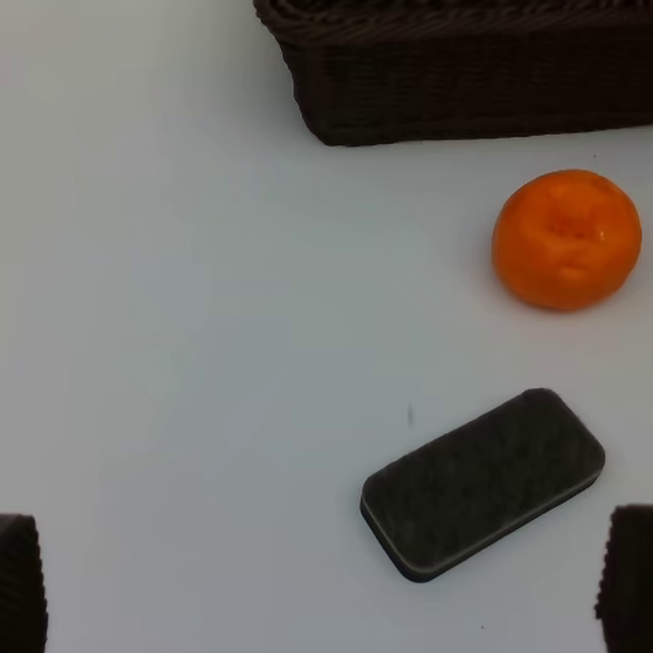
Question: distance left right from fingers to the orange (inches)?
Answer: right by 5in

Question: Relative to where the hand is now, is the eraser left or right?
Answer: right

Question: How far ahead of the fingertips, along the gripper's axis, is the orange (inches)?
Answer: about 12in

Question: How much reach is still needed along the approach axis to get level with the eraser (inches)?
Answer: about 9in

